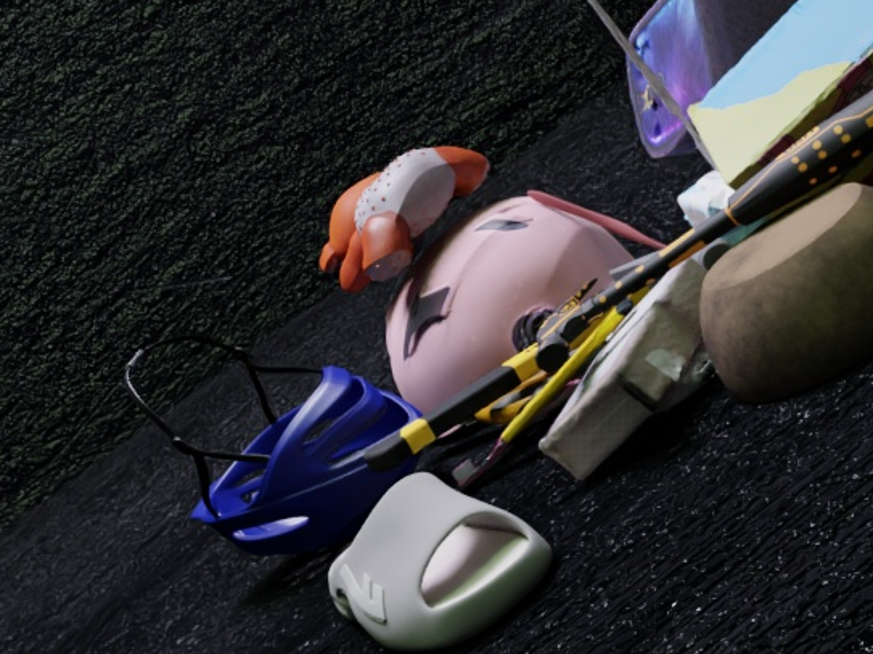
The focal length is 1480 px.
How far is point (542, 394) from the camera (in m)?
1.083
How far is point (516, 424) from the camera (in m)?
1.156
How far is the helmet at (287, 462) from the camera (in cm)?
121.0
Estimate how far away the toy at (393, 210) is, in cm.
136.9
